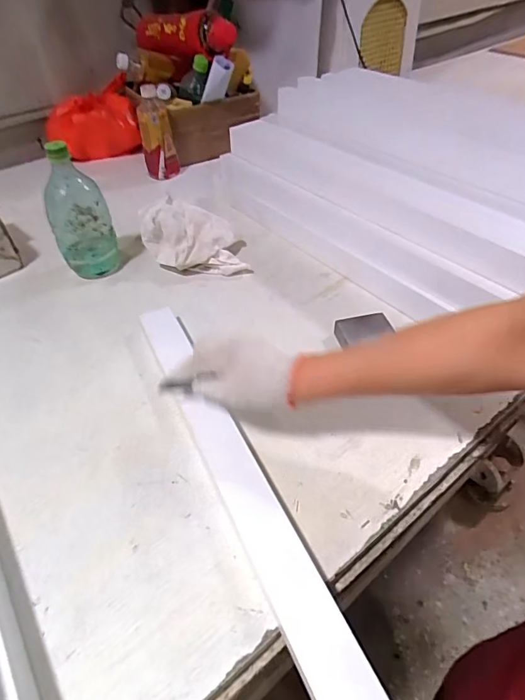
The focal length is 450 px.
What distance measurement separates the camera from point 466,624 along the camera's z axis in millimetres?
1108

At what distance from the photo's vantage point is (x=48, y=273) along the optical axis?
2.609 feet

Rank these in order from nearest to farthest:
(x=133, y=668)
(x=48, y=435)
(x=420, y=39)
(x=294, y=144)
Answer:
1. (x=133, y=668)
2. (x=48, y=435)
3. (x=294, y=144)
4. (x=420, y=39)

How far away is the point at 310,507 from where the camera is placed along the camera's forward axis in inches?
17.85

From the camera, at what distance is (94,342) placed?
648 millimetres

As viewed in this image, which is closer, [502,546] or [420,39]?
[502,546]

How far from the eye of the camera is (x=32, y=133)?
47.06 inches

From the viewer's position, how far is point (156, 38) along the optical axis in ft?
3.704

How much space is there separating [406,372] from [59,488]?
1.218 feet

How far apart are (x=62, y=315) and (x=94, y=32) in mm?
903

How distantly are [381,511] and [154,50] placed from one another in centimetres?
121.8

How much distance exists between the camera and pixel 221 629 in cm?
37.6

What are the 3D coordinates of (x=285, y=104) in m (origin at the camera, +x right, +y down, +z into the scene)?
(0.045, -0.479, 0.886)

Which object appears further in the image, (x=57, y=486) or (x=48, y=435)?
(x=48, y=435)

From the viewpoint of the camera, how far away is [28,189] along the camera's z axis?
102.8 centimetres

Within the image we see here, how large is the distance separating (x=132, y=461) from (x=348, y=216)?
0.465 metres

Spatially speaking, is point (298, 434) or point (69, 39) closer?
point (298, 434)

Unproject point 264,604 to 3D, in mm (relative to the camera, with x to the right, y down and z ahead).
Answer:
(1, 218, 390)

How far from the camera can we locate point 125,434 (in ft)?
1.719

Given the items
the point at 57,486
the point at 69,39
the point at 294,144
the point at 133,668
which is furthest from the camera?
the point at 69,39

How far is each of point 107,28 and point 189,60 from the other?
0.271 meters

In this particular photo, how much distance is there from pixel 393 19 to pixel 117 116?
852 mm

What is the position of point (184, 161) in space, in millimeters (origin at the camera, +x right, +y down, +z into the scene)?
(-186, -447, 1077)
